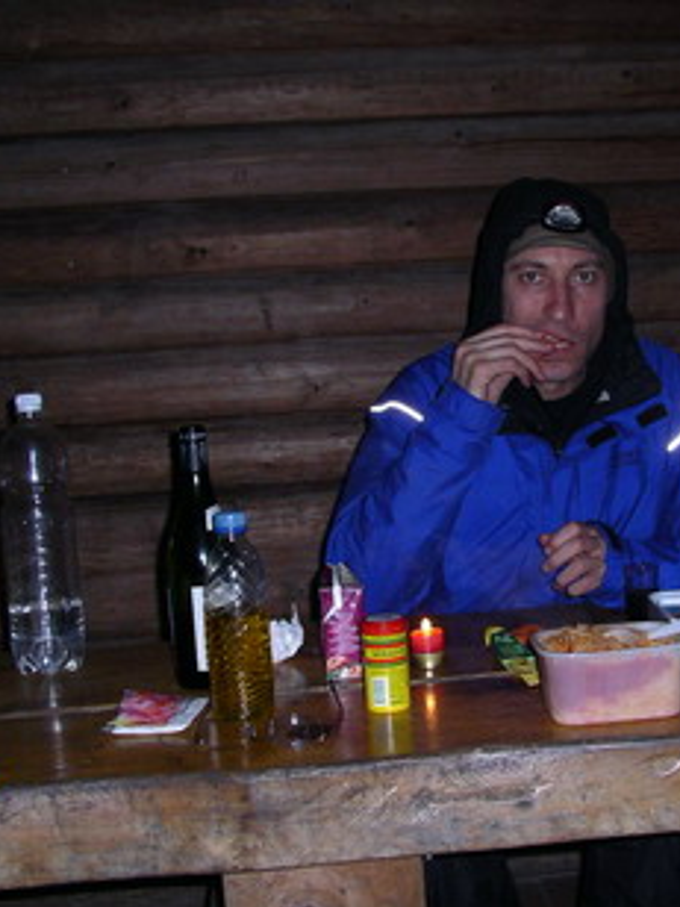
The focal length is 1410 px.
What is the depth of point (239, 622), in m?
1.320
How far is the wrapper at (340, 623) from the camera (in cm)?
155.2
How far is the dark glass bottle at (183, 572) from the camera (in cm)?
153.5
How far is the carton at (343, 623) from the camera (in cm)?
155.2
